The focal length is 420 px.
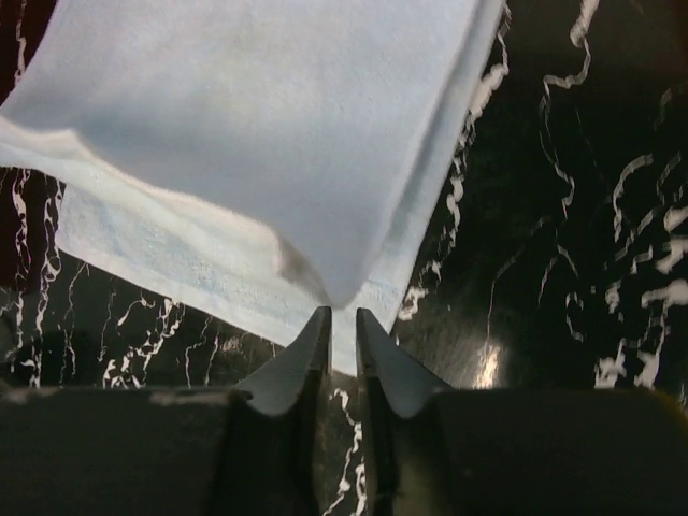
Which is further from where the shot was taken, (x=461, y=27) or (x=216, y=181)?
(x=216, y=181)

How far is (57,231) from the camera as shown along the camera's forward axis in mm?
383

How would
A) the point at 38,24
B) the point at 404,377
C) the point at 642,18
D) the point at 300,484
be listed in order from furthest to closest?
the point at 38,24 > the point at 642,18 > the point at 404,377 > the point at 300,484

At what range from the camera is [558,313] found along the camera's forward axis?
21.5 centimetres

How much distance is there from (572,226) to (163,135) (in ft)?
0.875

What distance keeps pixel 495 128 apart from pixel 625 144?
0.201 ft

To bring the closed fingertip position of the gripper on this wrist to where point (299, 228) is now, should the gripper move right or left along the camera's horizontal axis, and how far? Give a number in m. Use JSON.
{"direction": "left", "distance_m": 0.028}

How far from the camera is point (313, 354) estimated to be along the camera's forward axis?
10.0 cm

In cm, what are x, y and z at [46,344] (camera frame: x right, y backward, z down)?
(-29.2, -40.3, 7.9)

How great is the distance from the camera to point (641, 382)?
0.662 feet

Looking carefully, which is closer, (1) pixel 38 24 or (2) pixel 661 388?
(2) pixel 661 388

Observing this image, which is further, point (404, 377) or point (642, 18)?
point (642, 18)

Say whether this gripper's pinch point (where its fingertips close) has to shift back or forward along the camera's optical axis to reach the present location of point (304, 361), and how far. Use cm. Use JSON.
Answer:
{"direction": "back", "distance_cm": 5.4}

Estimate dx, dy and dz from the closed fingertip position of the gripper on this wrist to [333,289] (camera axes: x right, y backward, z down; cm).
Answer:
(-0.7, -11.0, -0.3)

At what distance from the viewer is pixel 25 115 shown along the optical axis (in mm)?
320

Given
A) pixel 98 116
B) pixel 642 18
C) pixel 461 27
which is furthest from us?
pixel 98 116

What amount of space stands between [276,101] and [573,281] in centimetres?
20.1

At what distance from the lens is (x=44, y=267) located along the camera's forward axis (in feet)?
1.304

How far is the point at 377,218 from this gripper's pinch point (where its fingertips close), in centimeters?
11.2

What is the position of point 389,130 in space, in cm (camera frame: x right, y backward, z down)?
(2.4, -24.4, -7.7)

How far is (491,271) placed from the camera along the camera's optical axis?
8.97 inches

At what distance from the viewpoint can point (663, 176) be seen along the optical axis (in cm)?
19.3

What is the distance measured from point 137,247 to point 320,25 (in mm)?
218

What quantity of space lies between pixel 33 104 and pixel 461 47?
32.0 cm

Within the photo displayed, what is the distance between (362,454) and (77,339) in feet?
0.941

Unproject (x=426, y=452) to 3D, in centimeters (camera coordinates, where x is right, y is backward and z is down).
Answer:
(0.8, -4.5, 2.0)

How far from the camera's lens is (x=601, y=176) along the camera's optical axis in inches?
8.02
